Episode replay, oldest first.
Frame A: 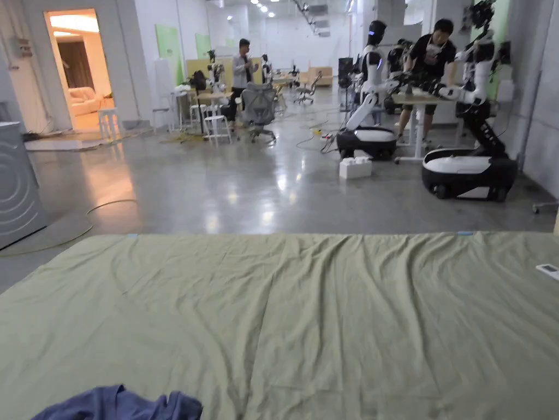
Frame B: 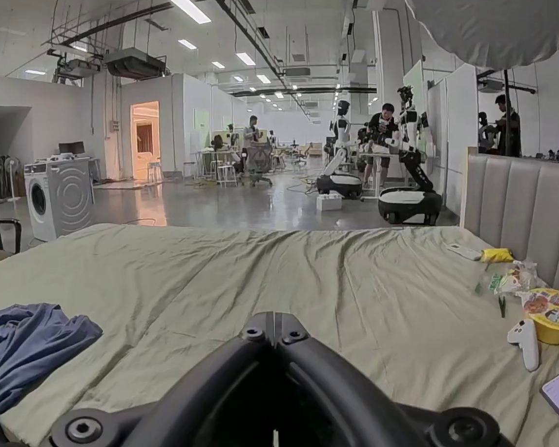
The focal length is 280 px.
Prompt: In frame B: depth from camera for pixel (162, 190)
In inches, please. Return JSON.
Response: {"estimate_in": 225.4}

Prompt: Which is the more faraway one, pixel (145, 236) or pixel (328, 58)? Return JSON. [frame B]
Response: {"estimate": "pixel (328, 58)"}

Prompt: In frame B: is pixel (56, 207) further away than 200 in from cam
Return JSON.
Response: {"estimate": false}

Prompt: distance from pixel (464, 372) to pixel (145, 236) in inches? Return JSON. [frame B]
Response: {"estimate_in": 49.7}

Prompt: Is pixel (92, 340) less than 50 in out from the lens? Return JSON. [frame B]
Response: {"estimate": true}

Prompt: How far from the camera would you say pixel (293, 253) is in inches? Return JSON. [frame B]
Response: {"estimate_in": 39.2}

